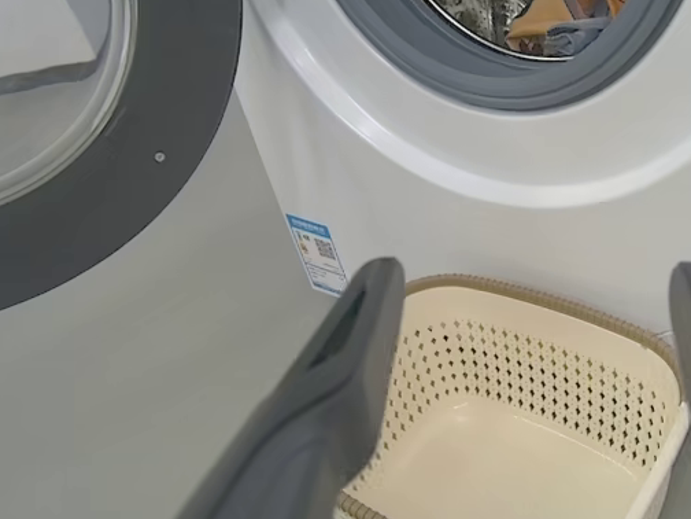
In camera coordinates, the spot at pixel [185, 131] has a depth of 0.57 metres.
The straight-line distance between the spot at pixel [185, 131] and the spot at pixel [93, 514] is 0.35 metres.
Along the camera's viewing axis, the spot at pixel [466, 236] is 0.58 metres out.
The actual distance between the spot at pixel [609, 164] and the spot at pixel [455, 208] is close to 0.15 metres.
The camera is separated from the spot at pixel [295, 165] by 0.69 metres.
The distance between the lens and the spot at pixel [455, 208] is 0.57 metres.
The direct distance between the spot at pixel [466, 236] and the spot at pixel [383, 220] works out to 0.10 metres.
In this photo, of the spot at pixel [383, 220] and the spot at pixel [609, 164], the one closer to the camera is the spot at pixel [609, 164].
